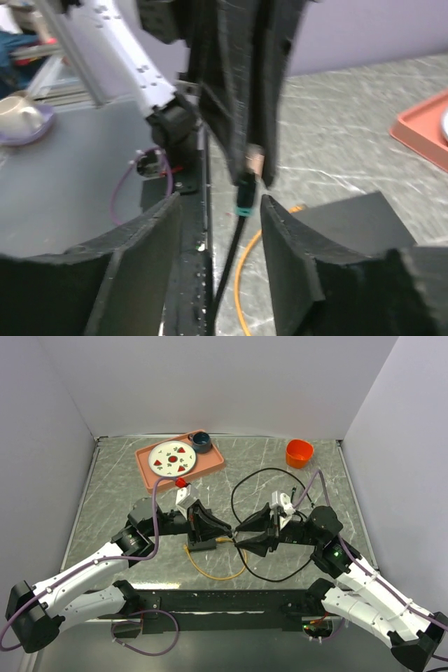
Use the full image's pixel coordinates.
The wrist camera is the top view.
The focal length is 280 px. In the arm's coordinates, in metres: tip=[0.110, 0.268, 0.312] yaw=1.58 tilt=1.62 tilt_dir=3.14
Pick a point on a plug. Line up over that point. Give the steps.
Plug: at (253, 162)
Going straight down, the gripper lands at: (257, 330)
Error right in the image: about 0.019 m
Error up in the image: about 0.021 m
Image right, in the arm's axes = (cos(yaw), sin(yaw)) = (cos(1.58), sin(1.58)) = (-0.009, 1.000)
Image up, in the arm's axes = (-sin(yaw), cos(yaw)) = (-1.000, -0.009)
Move = error right * image right + error up * image up = 0.019 * (-0.009, 1.000) + 0.021 * (-1.000, -0.009) = (-0.021, 0.019) m
New position = tip + move = (0.110, 0.268) + (-0.021, 0.019) = (0.089, 0.287) m
Length of the move = sqrt((-0.021)^2 + 0.019^2) = 0.028 m
Lined up before the move (within 0.02 m)? 0.028 >= 0.02, so no
